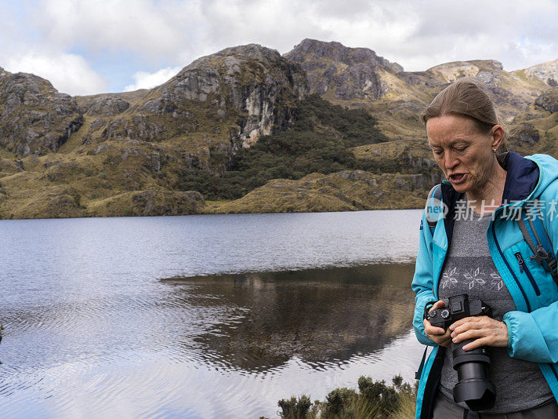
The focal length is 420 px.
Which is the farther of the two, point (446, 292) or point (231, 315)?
point (231, 315)

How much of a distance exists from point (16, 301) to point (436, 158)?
2162 centimetres

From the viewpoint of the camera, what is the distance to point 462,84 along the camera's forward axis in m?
2.06

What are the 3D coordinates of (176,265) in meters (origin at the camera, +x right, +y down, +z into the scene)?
(-7.09, 3.89, 29.36)

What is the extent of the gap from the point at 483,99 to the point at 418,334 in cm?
130

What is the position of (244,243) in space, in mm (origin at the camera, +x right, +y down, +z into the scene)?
(-3454, 3470, 42868)

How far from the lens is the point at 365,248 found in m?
34.6

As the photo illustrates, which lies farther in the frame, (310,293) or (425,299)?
(310,293)

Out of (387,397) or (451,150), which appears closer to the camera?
(451,150)

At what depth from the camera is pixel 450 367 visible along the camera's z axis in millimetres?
2124

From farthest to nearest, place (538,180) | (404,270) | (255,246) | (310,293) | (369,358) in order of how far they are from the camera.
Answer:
(255,246) → (404,270) → (310,293) → (369,358) → (538,180)

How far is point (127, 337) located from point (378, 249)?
24425 mm

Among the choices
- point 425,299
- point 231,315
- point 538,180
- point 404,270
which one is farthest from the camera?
point 404,270

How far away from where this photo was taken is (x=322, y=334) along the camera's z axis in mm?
11982

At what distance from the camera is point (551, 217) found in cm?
183

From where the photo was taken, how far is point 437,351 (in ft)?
7.10

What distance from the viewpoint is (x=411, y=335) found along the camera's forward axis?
11.6m

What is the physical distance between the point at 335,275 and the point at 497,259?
20.8 metres

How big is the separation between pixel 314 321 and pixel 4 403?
838 cm

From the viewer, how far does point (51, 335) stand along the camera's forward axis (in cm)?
1348

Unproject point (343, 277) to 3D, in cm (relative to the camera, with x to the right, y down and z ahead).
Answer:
(332, 349, 2161)

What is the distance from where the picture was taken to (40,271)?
29075mm

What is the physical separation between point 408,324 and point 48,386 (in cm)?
957
